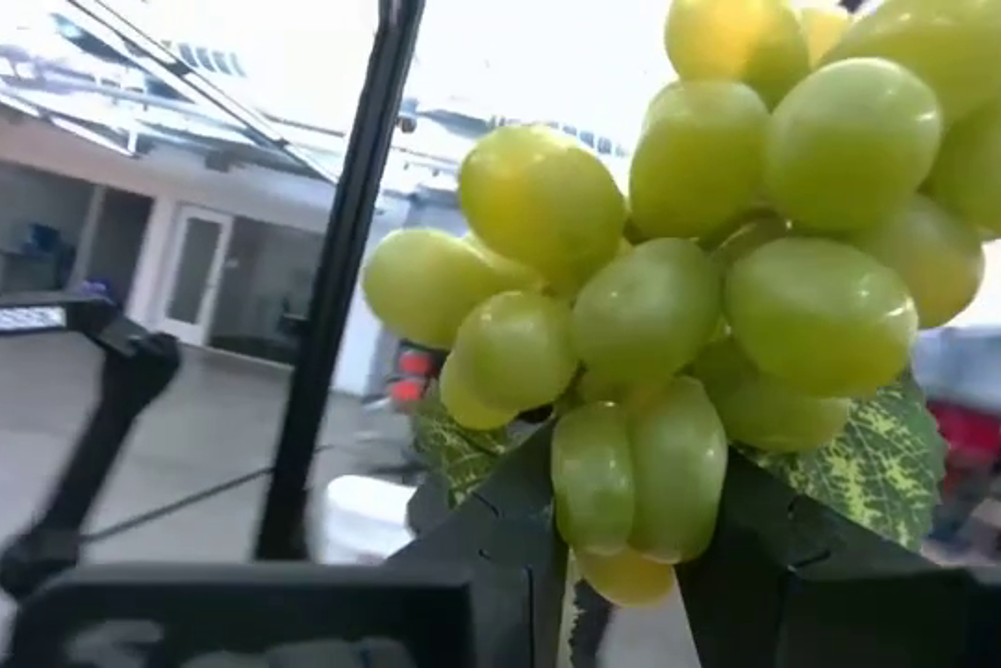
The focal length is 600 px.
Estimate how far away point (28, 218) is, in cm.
430.1
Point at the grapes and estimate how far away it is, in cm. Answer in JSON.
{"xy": [736, 279], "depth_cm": 7.9}
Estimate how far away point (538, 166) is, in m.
0.080
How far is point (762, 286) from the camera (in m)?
0.075
